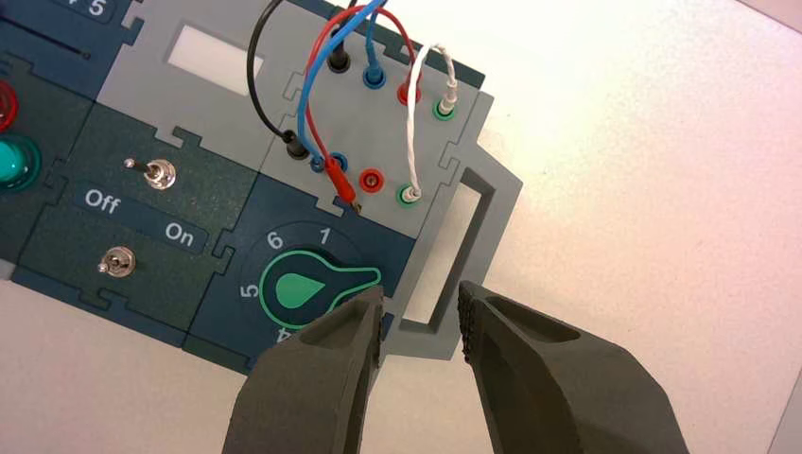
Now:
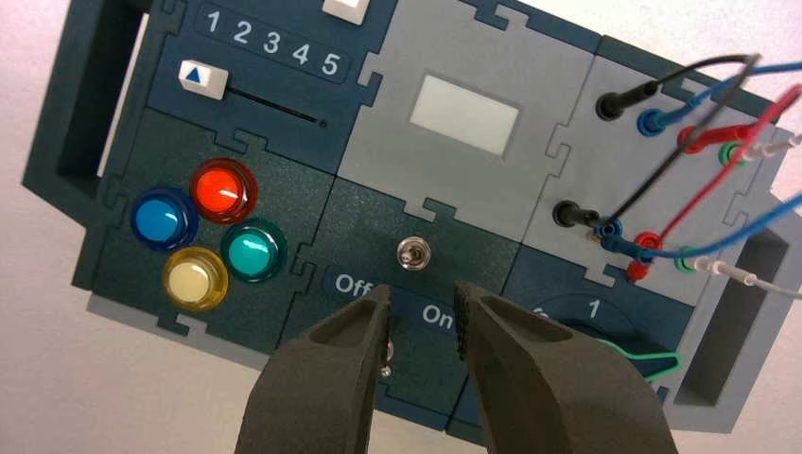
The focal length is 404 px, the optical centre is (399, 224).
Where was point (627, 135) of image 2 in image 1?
[354, 86]
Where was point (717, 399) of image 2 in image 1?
[437, 328]
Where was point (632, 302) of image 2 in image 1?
[359, 231]
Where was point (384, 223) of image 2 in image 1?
[135, 146]
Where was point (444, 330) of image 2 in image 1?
[185, 247]
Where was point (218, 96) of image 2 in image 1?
out of view
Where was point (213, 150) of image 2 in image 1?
out of view
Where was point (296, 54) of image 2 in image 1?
out of view
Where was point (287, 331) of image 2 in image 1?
[34, 240]
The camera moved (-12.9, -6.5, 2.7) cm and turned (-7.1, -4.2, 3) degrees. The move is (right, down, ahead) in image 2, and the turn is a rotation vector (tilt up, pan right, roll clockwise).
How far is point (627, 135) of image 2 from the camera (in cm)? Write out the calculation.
In image 1: (354, 86)
Lens distortion: small
Without the rotation = (354, 86) rotated by (7.1, 4.2, -3) degrees = (373, 30)
Disparity in x = 373 - 627 = -254 px
Pixels from centre = 373 - 399 = -26 px
Depth = (focal length · move right - pixels from centre · move ahead) / disparity = (404 · (-12.9) - (-26) · 2.7) / (-254) = (-5211.6 - (-70.2)) / (-254) = -5141.4 / (-254) = 20.2 cm
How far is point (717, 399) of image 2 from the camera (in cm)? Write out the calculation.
In image 1: (437, 328)
Lens distortion: small
Without the rotation = (437, 328) rotated by (7.1, 4.2, -3) degrees = (470, 274)
Disparity in x = 470 - 717 = -247 px
Pixels from centre = 470 - 399 = 71 px
Depth = (focal length · move right - pixels from centre · move ahead) / disparity = (404 · (-12.9) - 71 · 2.7) / (-247) = (-5211.6 - 191.7) / (-247) = -5403.3 / (-247) = 21.9 cm
